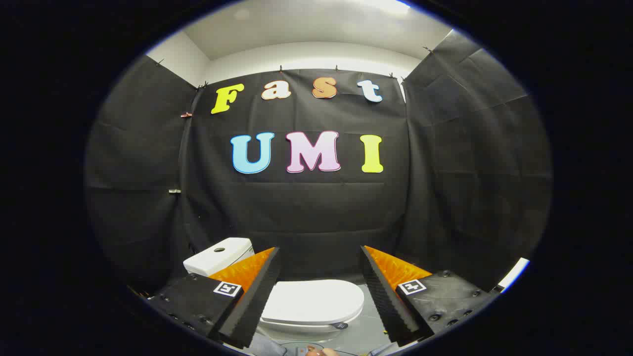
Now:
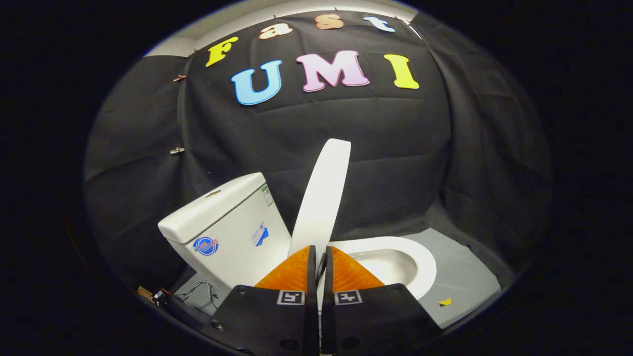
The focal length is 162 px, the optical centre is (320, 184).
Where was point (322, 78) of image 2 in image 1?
[303, 160]
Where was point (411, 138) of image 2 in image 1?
[367, 215]
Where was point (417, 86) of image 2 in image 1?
[381, 169]
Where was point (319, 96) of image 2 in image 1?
[298, 178]
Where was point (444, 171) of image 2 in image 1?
[396, 239]
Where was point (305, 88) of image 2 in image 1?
[288, 169]
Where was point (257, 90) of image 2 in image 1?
[250, 160]
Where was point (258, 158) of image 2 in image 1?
[244, 218]
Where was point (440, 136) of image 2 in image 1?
[395, 211]
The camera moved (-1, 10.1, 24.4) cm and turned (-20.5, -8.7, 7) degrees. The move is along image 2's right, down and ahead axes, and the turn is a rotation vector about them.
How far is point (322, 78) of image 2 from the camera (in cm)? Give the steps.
Same point in image 1: (303, 160)
Lens distortion: too large to triangulate
Depth ~ 64.6 cm
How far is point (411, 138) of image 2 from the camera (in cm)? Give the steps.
Same point in image 1: (367, 215)
Lens distortion: too large to triangulate
Depth ~ 70.9 cm
